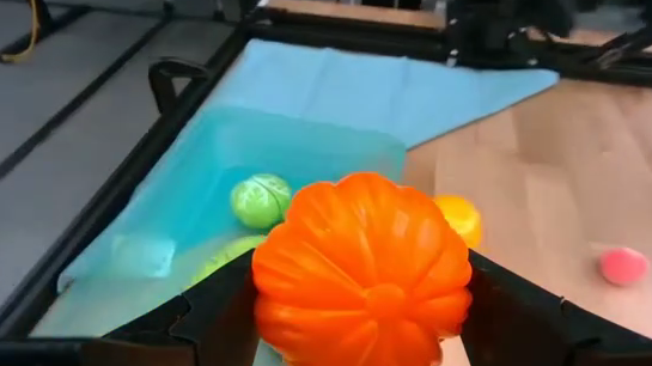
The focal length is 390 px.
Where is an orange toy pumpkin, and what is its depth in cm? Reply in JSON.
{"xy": [361, 267], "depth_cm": 8.1}
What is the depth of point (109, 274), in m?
0.293
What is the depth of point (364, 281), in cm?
8.1
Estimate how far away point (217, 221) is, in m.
0.355
